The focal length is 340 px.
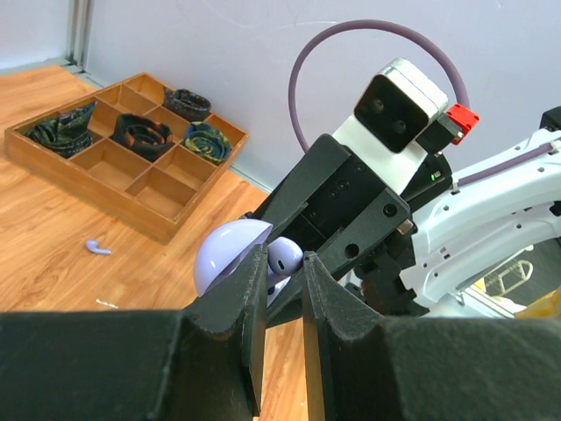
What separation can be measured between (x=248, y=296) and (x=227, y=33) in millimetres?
697

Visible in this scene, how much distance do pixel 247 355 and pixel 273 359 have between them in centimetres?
43.4

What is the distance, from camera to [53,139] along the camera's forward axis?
0.474m

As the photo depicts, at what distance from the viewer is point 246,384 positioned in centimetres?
6.8

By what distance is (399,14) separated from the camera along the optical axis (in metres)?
0.583

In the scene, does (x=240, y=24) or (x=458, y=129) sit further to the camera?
(x=240, y=24)

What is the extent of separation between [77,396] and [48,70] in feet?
2.744

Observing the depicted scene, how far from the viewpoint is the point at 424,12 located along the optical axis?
0.572 metres

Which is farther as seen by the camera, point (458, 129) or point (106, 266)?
point (106, 266)

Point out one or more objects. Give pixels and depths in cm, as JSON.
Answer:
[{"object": "lavender earbud", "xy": [284, 259], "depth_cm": 13.9}]

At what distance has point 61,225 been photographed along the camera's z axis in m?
0.454

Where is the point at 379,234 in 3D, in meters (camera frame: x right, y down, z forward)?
(0.054, 0.012, 0.197)

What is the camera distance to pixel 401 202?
202 millimetres

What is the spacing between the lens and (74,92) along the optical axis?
0.658 meters

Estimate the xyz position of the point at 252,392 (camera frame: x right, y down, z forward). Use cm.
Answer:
(-0.7, 4.0, 7.7)

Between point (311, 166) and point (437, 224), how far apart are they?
19.3cm

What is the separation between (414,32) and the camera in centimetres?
25.6

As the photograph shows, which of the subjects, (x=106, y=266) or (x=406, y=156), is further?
(x=106, y=266)
